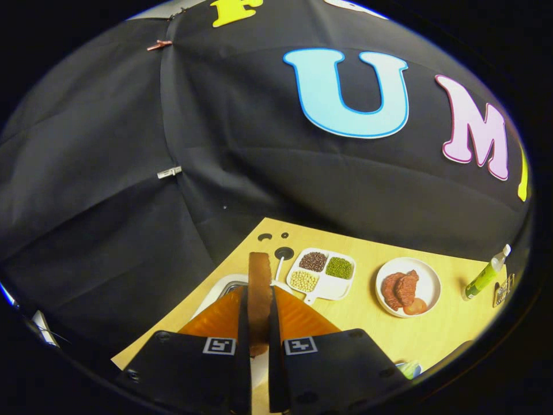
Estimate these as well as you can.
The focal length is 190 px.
In this image, the depth of the white divided tray at (324, 274) is roughly 43.6 centimeters.
From the viewpoint of this photo, the point at (293, 303) is 11.0 centimeters away.
Between the point at (284, 257) and the pale rounded toaster at (222, 286), the more distant from the lens is the point at (284, 257).
Along the camera's viewing axis, the point at (332, 194) is 58.1 centimeters out.
Between the point at (273, 143) and the point at (309, 295), the one that lies farther from the camera is the point at (273, 143).
From the white divided tray at (324, 274) to the pale rounded toaster at (222, 286) it is 27.7 centimeters.
The point at (411, 206) is at a depth of 47.4 centimeters.
